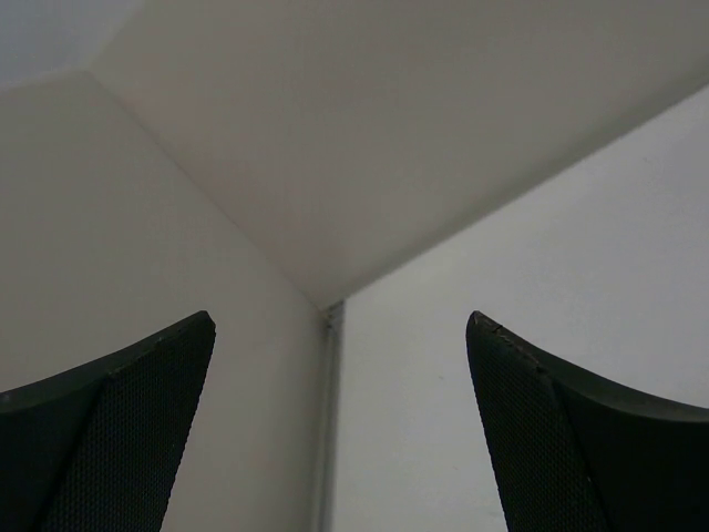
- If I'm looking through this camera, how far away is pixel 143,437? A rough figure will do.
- 10 cm
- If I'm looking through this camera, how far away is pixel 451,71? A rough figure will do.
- 62 cm
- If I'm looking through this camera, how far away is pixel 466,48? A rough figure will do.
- 61 cm
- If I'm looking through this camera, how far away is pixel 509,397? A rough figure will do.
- 11 cm
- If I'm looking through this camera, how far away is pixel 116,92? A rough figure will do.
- 63 cm
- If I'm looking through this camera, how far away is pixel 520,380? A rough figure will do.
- 10 cm
